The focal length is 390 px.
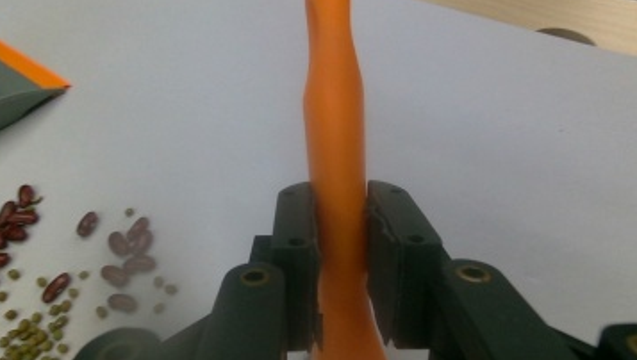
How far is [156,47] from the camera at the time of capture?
0.975ft

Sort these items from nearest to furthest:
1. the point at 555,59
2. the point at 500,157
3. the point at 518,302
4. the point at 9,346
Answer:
the point at 518,302
the point at 9,346
the point at 500,157
the point at 555,59

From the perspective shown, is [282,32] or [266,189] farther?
[282,32]

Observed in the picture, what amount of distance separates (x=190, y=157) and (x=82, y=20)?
20.2 centimetres

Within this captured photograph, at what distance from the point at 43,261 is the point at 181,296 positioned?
0.08 metres

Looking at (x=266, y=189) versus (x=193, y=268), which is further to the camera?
(x=266, y=189)

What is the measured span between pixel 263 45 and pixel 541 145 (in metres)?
0.20

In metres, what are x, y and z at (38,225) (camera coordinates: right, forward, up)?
(-0.158, 0.210, -0.026)

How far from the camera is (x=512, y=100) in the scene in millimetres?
239

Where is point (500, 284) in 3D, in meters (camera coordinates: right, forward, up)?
(0.031, 0.067, -0.018)

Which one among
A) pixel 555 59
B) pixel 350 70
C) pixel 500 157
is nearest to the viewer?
pixel 350 70

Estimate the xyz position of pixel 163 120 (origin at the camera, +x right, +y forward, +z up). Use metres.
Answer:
(-0.102, 0.251, 0.039)

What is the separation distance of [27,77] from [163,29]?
0.11m

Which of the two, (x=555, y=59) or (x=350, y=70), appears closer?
(x=350, y=70)

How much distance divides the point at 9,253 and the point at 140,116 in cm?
11.0

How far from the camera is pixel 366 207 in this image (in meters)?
0.10

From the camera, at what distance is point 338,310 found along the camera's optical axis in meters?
0.09

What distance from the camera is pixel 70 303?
18.1 centimetres

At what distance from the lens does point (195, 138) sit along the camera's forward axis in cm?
24.0

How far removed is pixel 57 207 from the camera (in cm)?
21.6

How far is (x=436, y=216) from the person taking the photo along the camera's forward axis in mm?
197

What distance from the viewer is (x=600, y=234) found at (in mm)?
186

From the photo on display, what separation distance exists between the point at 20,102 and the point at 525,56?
339 mm
